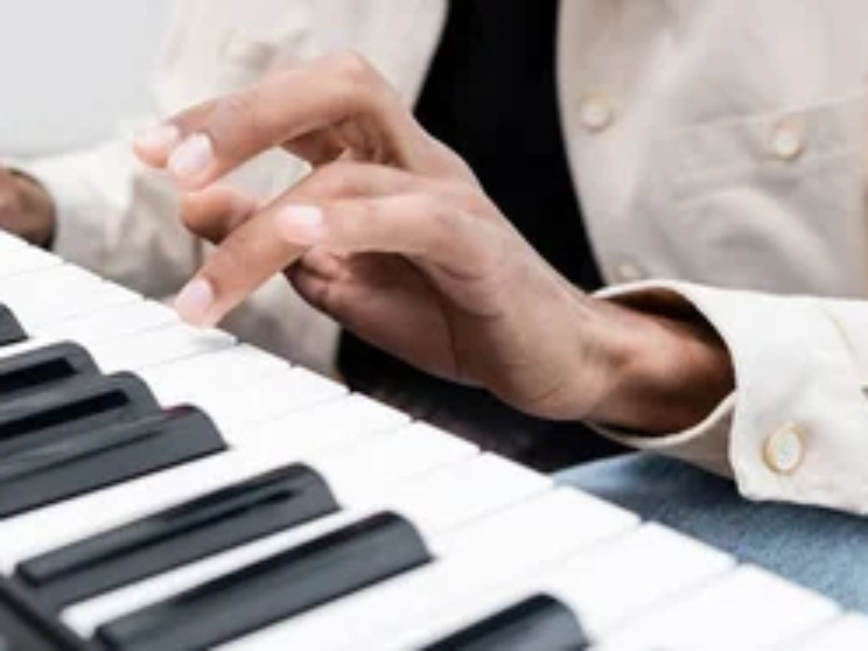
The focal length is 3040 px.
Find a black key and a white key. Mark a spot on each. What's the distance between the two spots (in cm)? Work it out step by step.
Black key: pixel (180, 533), depth ≈ 84.1 cm
White key: pixel (138, 498), depth ≈ 86.7 cm
Difference across the image ≈ 1.3 cm
Depth difference = 86.7 - 84.1 = 2.6 cm
Distance = √(difference across the image² + depth difference²) = √(1.3² + 2.6²) = 2.9 cm
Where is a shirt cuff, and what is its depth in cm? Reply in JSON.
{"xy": [775, 400], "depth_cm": 103.0}
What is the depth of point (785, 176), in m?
1.238
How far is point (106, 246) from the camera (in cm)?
153.0
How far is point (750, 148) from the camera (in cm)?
124.8
